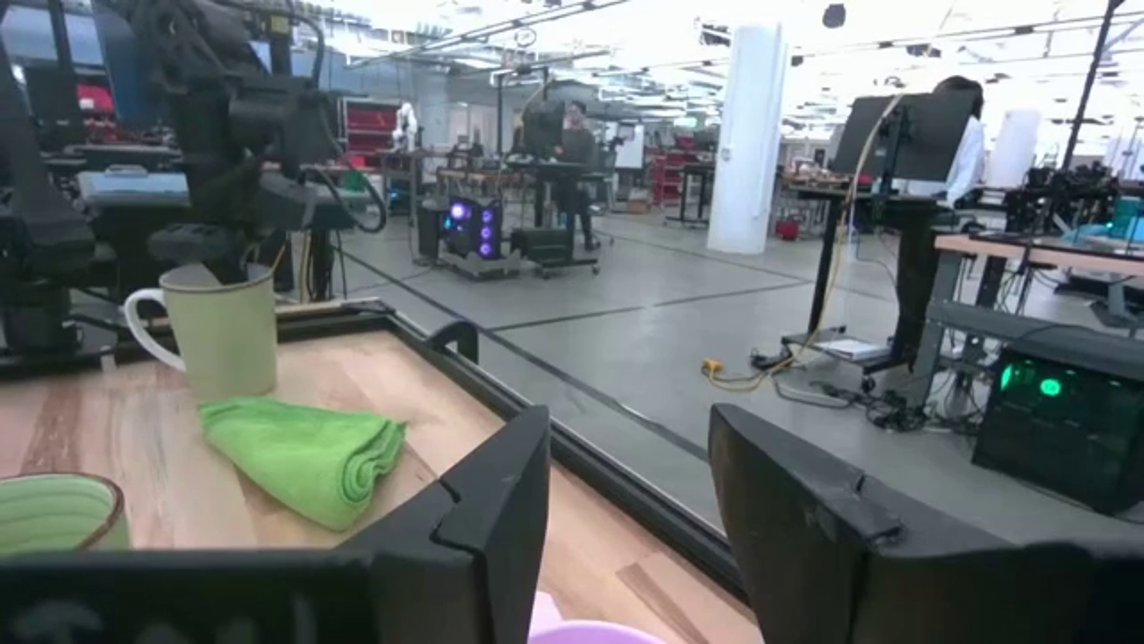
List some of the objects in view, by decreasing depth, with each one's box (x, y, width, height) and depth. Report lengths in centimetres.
- white column: [415, 73, 37, 75]; 527.3 cm
- white column: [708, 21, 82, 233]; 527.0 cm
- black monitor: [522, 100, 43, 59]; 472.2 cm
- black computer tower: [443, 197, 59, 62]; 450.9 cm
- black monitor: [833, 91, 143, 91]; 268.2 cm
- light green mug: [123, 265, 154, 137]; 51.2 cm
- green cloth: [200, 397, 206, 134]; 40.0 cm
- green bowl: [0, 474, 130, 82]; 24.6 cm

